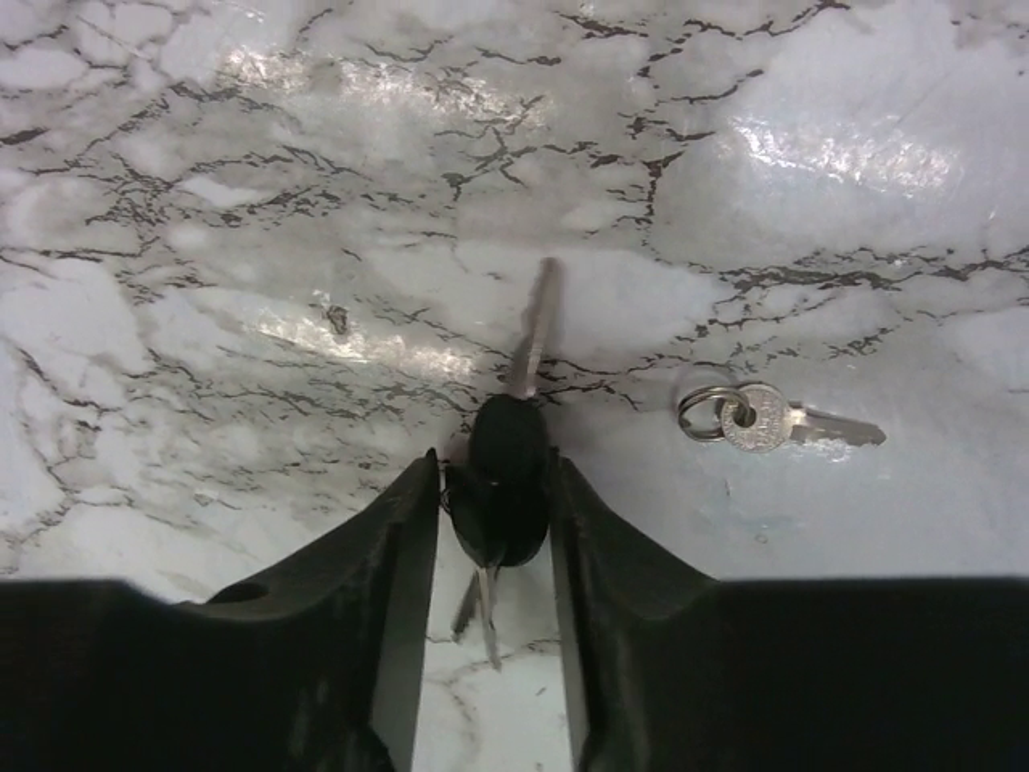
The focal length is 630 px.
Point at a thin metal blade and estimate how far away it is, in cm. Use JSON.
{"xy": [549, 285], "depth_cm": 13.7}
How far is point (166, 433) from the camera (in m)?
0.169
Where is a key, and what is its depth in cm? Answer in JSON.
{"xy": [756, 430], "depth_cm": 14.0}
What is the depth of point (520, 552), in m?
0.143
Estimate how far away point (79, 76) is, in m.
0.140
